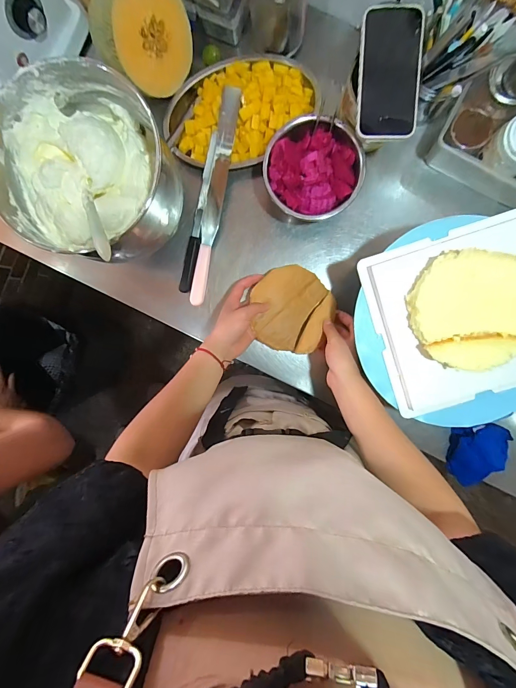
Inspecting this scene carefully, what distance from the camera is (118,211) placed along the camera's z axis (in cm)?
50.6

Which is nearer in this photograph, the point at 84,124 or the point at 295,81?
the point at 84,124

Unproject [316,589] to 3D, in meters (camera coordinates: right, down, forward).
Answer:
(0.029, 0.122, 0.165)

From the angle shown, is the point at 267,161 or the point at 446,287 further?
the point at 267,161

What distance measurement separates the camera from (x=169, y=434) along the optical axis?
0.413 metres

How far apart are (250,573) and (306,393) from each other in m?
0.478

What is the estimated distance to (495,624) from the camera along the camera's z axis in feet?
0.602

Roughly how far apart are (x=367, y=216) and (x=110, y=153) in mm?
434

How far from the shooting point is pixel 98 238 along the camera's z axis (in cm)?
38.2

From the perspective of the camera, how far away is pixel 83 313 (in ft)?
4.300

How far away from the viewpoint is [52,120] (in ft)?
1.523

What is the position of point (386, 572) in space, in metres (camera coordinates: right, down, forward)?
(0.071, 0.126, 0.184)

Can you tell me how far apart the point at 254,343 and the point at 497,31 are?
1.818 ft

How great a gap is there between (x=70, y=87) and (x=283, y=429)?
539 millimetres

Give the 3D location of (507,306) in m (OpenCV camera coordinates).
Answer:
(0.322, -0.048, 0.430)

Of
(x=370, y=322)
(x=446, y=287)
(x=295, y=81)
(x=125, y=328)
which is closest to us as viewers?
(x=446, y=287)

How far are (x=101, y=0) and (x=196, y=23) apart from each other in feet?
0.540

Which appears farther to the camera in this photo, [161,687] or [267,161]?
[267,161]

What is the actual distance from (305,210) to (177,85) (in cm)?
31.5

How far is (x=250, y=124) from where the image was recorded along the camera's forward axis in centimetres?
55.0

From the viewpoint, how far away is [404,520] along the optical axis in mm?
223

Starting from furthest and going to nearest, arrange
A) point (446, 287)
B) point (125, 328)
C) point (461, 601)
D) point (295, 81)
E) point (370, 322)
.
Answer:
point (125, 328) > point (295, 81) > point (370, 322) > point (446, 287) > point (461, 601)

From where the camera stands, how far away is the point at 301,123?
52.0cm
